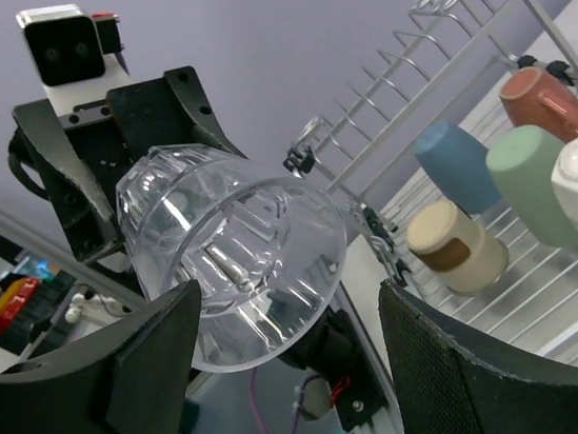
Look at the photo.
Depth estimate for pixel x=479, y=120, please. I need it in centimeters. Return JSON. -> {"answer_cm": 70.5}
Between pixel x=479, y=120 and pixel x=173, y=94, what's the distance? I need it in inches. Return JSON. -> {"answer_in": 23.4}
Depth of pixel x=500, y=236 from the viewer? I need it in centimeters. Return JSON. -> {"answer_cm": 51.8}
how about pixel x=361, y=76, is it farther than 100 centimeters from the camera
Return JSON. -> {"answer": false}
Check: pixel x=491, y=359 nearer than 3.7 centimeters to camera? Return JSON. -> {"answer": false}
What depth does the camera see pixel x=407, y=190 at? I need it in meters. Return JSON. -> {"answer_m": 0.755}
